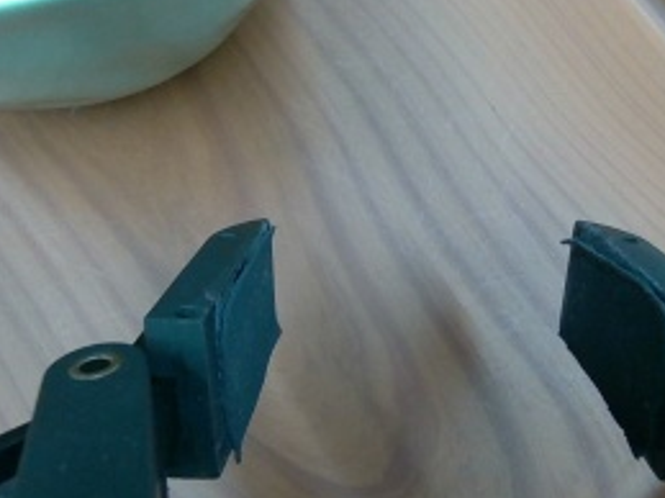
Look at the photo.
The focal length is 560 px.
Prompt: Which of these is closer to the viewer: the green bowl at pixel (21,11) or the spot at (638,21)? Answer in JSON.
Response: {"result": "green bowl at pixel (21,11)"}

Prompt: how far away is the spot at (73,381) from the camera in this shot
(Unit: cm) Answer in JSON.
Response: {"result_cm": 6.5}

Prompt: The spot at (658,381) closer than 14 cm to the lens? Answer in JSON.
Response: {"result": true}

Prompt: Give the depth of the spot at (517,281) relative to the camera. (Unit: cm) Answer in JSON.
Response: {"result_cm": 13.0}

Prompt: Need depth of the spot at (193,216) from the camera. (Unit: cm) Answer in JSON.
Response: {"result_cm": 13.0}

